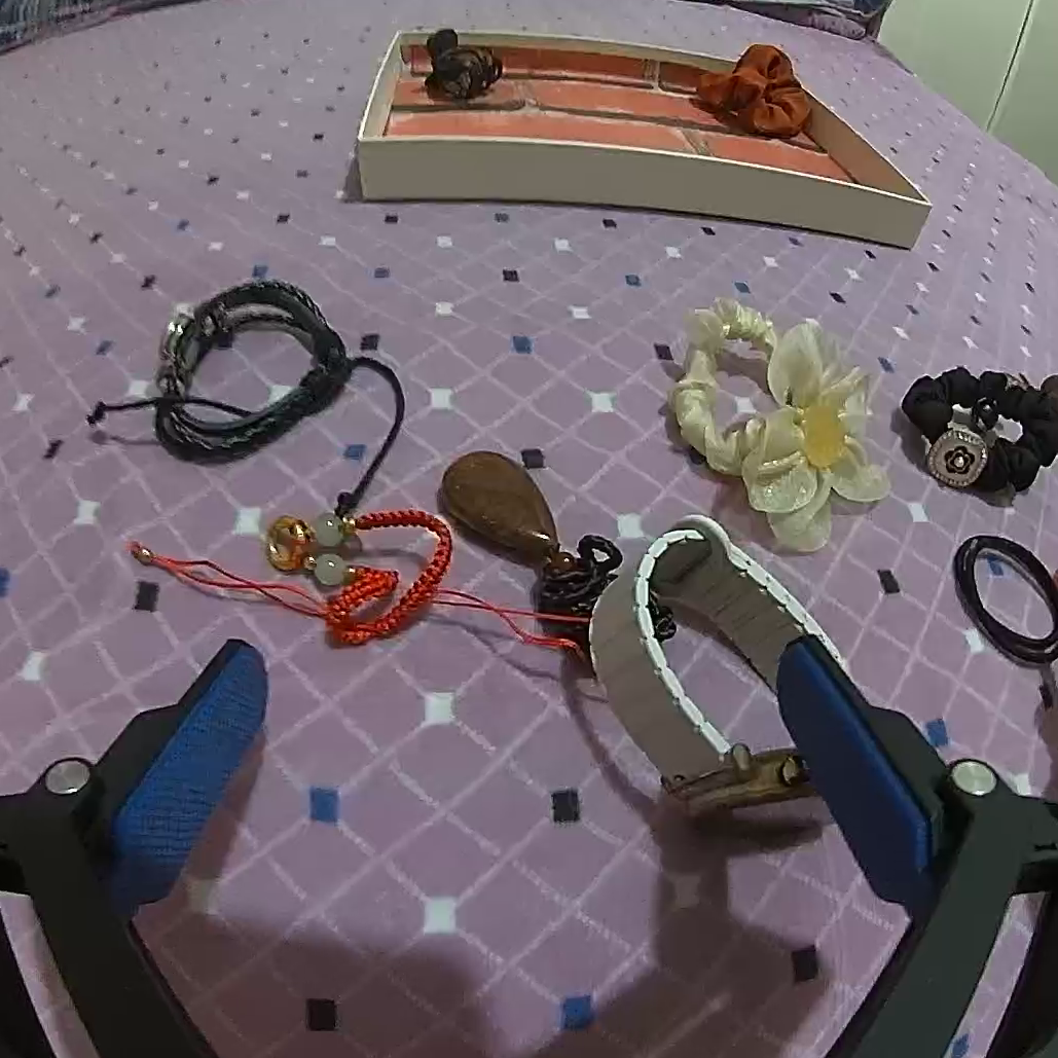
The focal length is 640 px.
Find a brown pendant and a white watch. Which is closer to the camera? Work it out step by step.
Brown pendant: at (486, 494), depth ≈ 16.8 cm
White watch: at (692, 568), depth ≈ 14.7 cm
Compare the depths: 14.7 < 16.8
Answer: white watch
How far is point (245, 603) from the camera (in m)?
0.148
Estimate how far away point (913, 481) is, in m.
0.195
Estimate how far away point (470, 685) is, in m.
0.143
